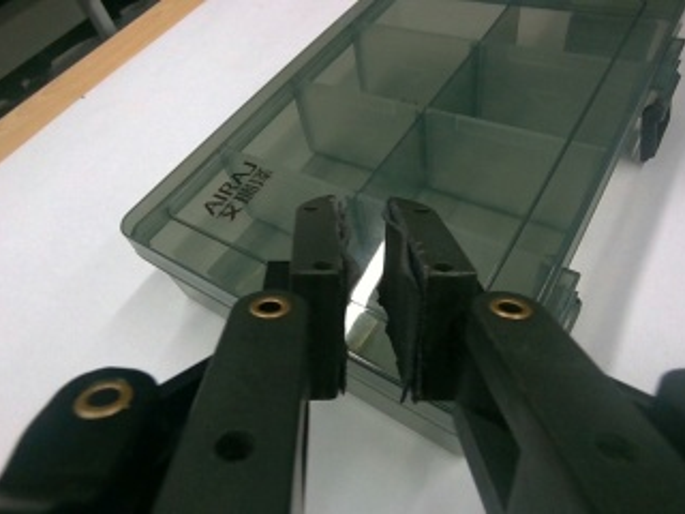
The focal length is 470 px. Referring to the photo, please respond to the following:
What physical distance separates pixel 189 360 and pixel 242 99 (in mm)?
170

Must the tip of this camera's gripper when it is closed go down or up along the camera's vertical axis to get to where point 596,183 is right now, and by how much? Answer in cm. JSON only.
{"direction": "up", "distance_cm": 2.4}

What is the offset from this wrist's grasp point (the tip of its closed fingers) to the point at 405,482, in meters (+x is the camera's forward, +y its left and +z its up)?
(0.026, -0.012, -0.065)

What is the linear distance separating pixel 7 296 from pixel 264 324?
0.204 m

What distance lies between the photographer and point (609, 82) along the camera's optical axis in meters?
0.162

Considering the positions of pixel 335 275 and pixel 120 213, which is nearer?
pixel 335 275

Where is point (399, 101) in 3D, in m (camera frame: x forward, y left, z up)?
(0.181, -0.022, 0.060)

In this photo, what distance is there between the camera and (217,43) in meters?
0.328

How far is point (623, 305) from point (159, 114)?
26.6cm

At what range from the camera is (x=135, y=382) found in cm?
6.3

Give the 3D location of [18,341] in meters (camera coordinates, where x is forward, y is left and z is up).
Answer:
(0.196, 0.140, -0.037)

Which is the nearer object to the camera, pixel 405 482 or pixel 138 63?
pixel 405 482

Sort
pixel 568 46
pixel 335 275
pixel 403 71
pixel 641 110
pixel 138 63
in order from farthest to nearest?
pixel 138 63
pixel 403 71
pixel 568 46
pixel 641 110
pixel 335 275

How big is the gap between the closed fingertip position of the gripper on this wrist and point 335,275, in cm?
3.0

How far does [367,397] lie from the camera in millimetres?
150

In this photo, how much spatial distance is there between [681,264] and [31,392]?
9.77 inches

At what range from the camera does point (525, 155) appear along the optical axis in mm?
163

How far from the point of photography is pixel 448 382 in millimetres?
91

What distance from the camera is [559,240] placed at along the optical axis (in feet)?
0.420

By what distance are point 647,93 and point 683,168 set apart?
0.151 ft

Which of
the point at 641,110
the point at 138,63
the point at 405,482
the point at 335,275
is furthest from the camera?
the point at 138,63

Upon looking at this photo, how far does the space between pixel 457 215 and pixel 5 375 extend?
0.197m

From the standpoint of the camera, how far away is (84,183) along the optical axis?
25.6 cm

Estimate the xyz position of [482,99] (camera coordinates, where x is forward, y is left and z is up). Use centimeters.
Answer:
(20.8, -6.2, 7.0)

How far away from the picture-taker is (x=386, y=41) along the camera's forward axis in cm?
21.8

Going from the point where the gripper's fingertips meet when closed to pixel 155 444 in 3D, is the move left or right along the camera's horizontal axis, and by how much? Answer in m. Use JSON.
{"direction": "left", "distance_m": 0.032}

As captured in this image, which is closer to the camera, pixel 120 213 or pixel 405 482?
pixel 405 482
